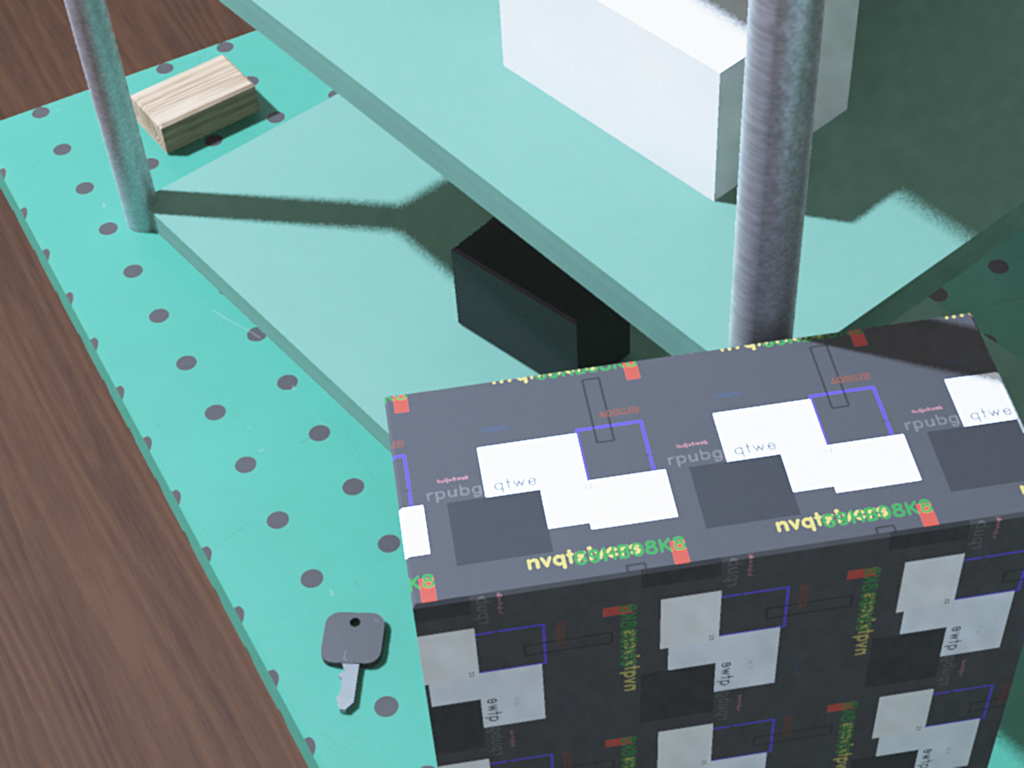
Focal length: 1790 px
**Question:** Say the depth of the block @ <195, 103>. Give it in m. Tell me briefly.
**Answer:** 0.829 metres, roughly.

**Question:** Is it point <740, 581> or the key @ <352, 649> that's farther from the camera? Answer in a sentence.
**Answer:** The key @ <352, 649>, it's more distant.

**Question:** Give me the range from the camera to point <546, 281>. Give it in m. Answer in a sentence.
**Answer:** Point <546, 281> sits about 0.684 metres away.

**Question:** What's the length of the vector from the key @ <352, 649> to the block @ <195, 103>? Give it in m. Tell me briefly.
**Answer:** Best guess: 0.309 metres.

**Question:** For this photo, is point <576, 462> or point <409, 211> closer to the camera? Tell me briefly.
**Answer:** Point <576, 462>.

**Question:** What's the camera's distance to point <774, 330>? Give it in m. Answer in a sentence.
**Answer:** The depth is 0.433 metres.

